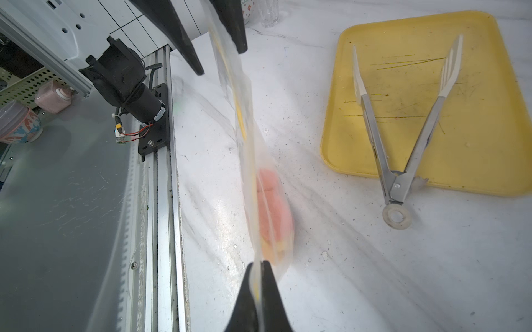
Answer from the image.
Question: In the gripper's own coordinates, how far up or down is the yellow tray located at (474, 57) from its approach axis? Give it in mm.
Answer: up by 99 millimeters

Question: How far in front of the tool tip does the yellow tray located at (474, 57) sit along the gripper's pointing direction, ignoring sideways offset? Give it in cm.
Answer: about 25.4 centimeters

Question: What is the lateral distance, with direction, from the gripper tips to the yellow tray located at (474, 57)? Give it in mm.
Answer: right by 318 millimeters

